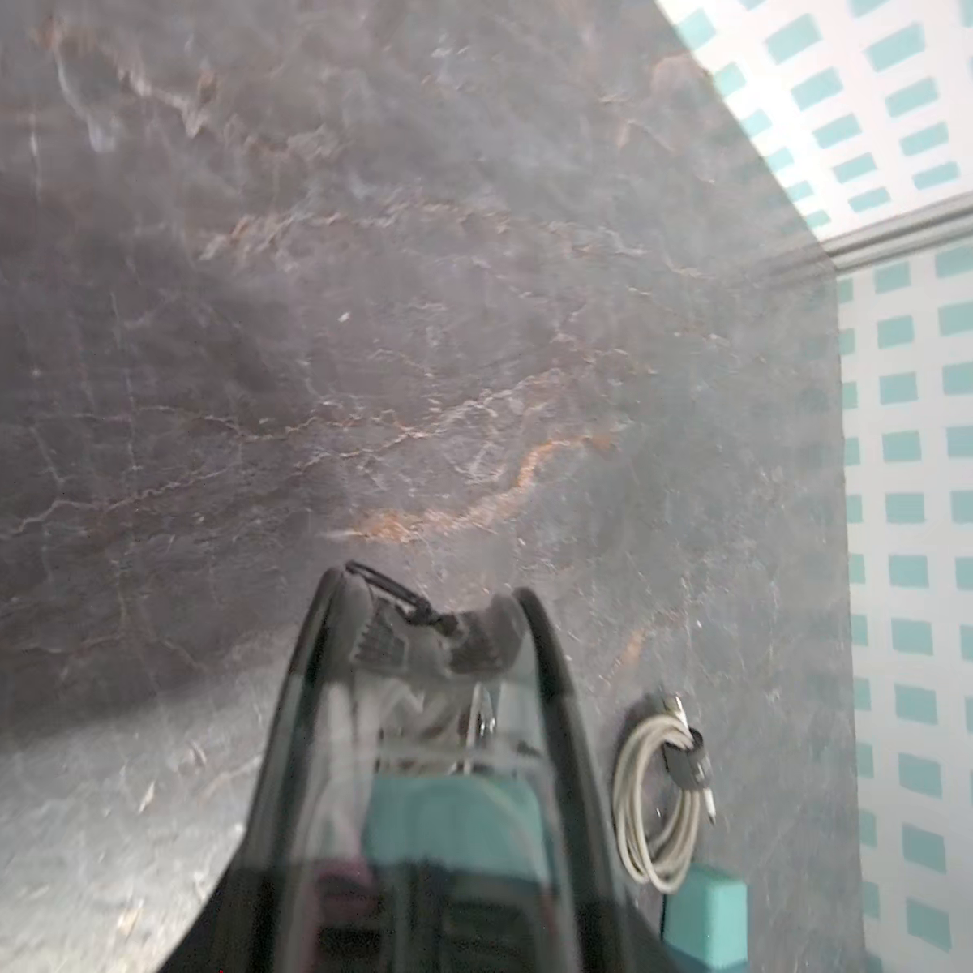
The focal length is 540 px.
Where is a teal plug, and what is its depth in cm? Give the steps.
Position in the image: (709, 906)
Edge pixels: (664, 916), (747, 916)
Size in pixels = 747 − 664 = 83 px
True size ≈ 4.3 cm
Distance from the camera = focal length × true size / size in pixels = 540 × 4.3 / 83 = 28.0 cm
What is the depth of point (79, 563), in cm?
12.4
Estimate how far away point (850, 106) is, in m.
0.46
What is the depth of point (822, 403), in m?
0.53
